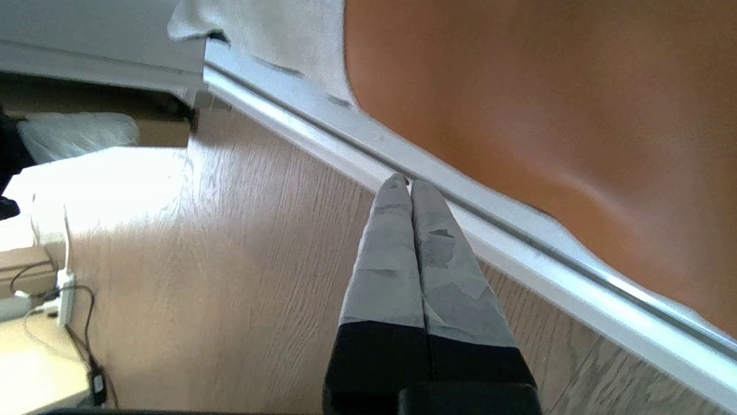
distance from camera to the spot at (648, 66) (millimeters): 123
true distance the spot at (624, 383) to the spot at (53, 367) (millimeters): 1524
farther from lens, the spot at (63, 278) or the spot at (172, 247): spot at (63, 278)
the spot at (114, 359) distance from lens (millimeters): 1078
camera distance difference the spot at (53, 367) vs the spot at (624, 383) (millimeters): 919
the spot at (0, 388) range from camera (millimeters): 1143
